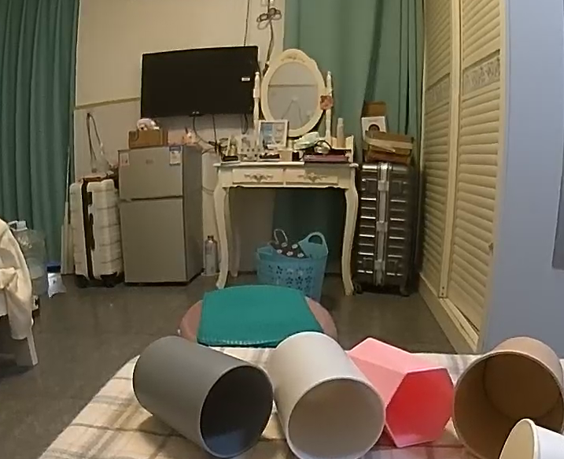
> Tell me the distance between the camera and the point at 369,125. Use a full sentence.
In this image, the depth of the point at 369,125 is roughly 9.3 ft.
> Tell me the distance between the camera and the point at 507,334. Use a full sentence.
In this image, the depth of the point at 507,334 is roughly 4.6 ft.
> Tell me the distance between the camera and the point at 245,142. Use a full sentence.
In this image, the depth of the point at 245,142 is roughly 9.4 ft.
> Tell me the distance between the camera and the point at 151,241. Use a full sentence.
In this image, the depth of the point at 151,241 is roughly 9.1 ft.
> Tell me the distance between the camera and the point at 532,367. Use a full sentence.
In this image, the depth of the point at 532,367 is roughly 1.0 ft.
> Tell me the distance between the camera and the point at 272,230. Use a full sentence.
In this image, the depth of the point at 272,230 is roughly 9.6 ft.
